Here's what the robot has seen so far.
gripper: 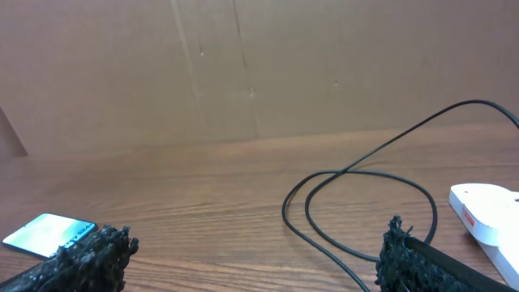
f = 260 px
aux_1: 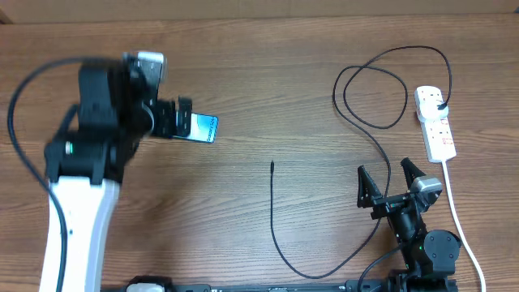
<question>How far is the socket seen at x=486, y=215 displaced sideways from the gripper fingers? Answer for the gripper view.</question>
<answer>22.7 cm right.</answer>
